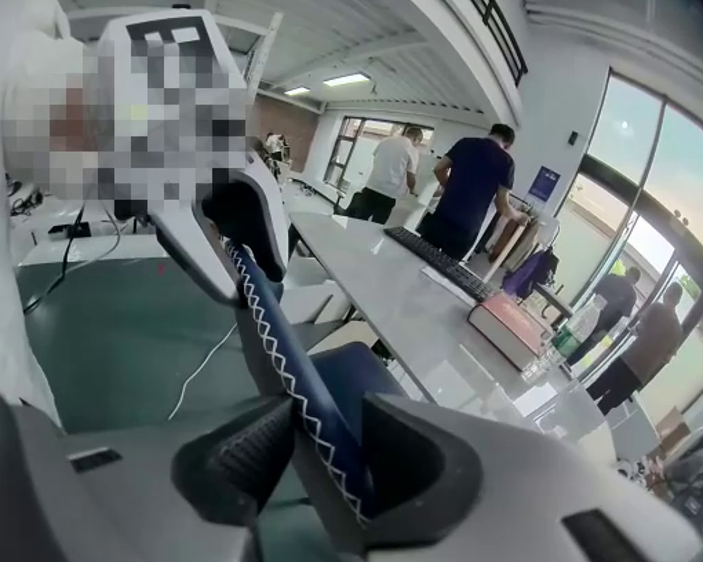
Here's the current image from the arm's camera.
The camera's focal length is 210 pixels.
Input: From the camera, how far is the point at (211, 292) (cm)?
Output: Close to 12.3 centimeters.
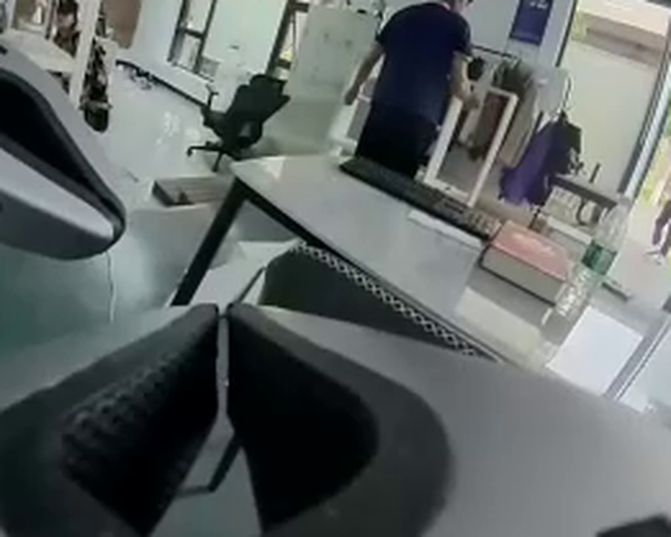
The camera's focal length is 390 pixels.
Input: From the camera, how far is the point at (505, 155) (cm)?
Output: Close to 336.3 centimeters.
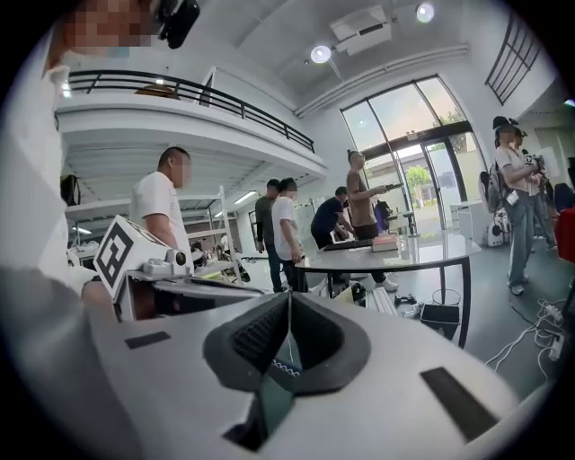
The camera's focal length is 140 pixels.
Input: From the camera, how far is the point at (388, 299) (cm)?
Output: Close to 112.3 centimeters.
